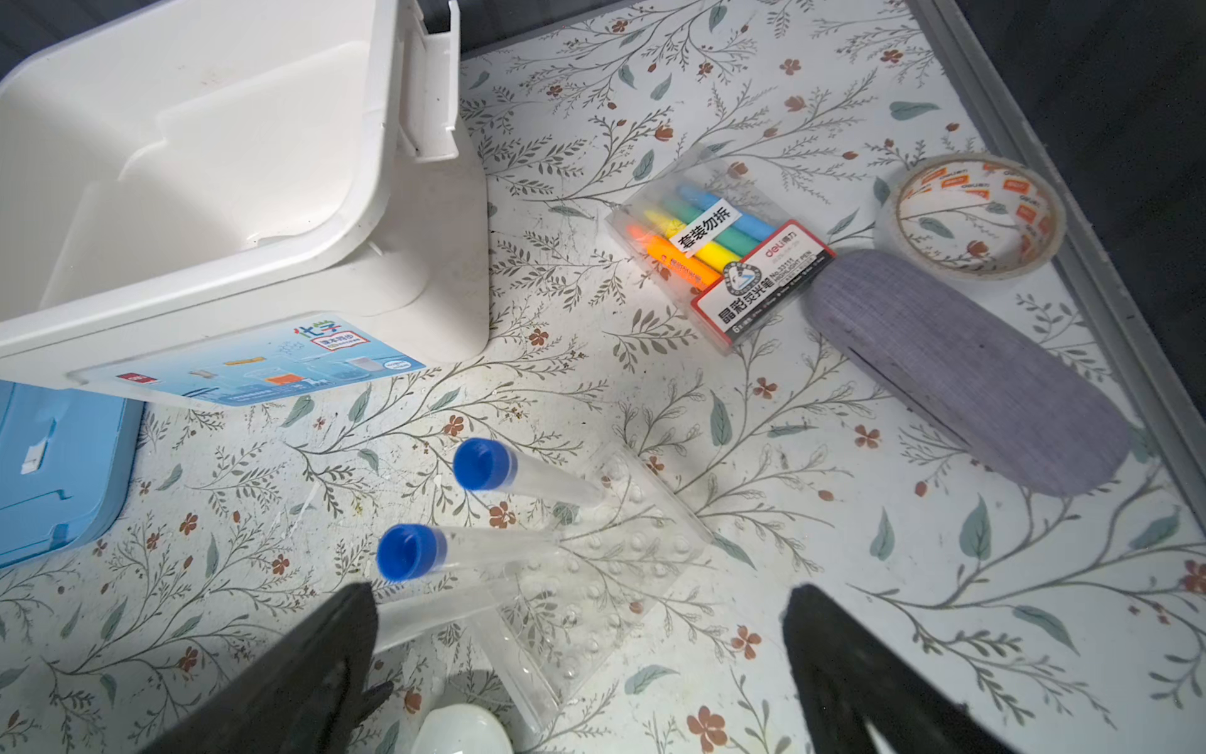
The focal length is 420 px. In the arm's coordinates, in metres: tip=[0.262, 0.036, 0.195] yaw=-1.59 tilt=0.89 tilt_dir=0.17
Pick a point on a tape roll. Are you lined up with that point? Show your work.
Tape roll: at (973, 218)
Where the gripper would land, going straight down: (644, 575)
Offset right in the image ≈ 0.234 m
Offset up in the image ≈ 0.205 m
Image right, in the arm's axes = (cos(yaw), sin(yaw)) = (cos(-1.59), sin(-1.59)) = (-0.019, -1.000)
Image up, in the arm's axes = (-sin(yaw), cos(yaw)) = (1.000, -0.019)
Move = offset right × image right + offset up × image up = 0.234 × (-0.019, -1.000) + 0.205 × (1.000, -0.019) = (0.201, -0.238) m
Target = tip + move = (0.262, 0.036) + (0.201, -0.238) = (0.463, -0.202) m
Length of the move = √(0.201² + (-0.238)²) = 0.312 m
Lined up (within 0.02 m)? 0.312 ≥ 0.02, so no
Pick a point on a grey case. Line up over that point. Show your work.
Grey case: at (969, 372)
Where the gripper would land, going straight down: (644, 575)
Offset right in the image ≈ 0.178 m
Offset up in the image ≈ 0.091 m
Image right, in the arm's axes = (cos(yaw), sin(yaw)) = (cos(-1.59), sin(-1.59)) = (-0.019, -1.000)
Image up, in the arm's axes = (-sin(yaw), cos(yaw)) = (1.000, -0.019)
Move = offset right × image right + offset up × image up = 0.178 × (-0.019, -1.000) + 0.091 × (1.000, -0.019) = (0.088, -0.180) m
Target = tip + move = (0.262, 0.036) + (0.088, -0.180) = (0.350, -0.144) m
Length of the move = √(0.088² + (-0.180)²) = 0.200 m
Lined up before moving (within 0.02 m)? 0.200 ≥ 0.02, so no
